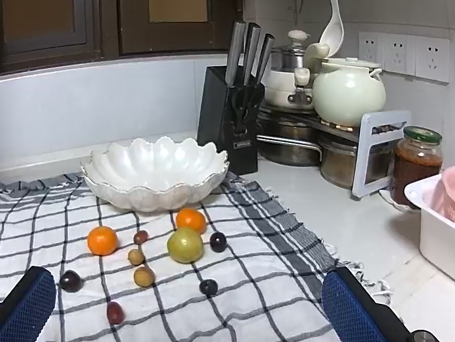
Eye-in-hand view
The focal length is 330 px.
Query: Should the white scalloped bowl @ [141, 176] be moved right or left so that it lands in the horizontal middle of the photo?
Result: right
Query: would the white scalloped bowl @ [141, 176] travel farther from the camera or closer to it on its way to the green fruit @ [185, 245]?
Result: closer
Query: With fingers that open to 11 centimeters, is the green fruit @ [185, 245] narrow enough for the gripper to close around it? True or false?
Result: true
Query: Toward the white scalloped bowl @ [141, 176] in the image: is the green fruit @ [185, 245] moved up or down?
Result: up
